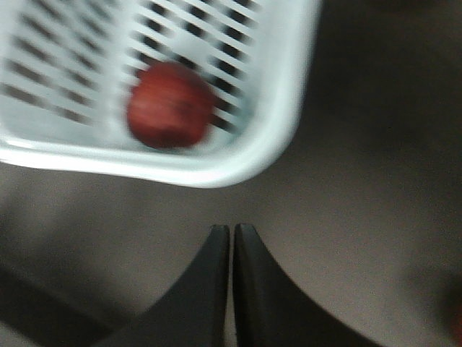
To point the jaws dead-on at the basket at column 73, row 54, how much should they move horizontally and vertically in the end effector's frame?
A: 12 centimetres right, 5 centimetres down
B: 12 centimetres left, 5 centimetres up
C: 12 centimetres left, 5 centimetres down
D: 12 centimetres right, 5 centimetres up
B
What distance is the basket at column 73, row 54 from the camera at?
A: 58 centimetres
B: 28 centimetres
B
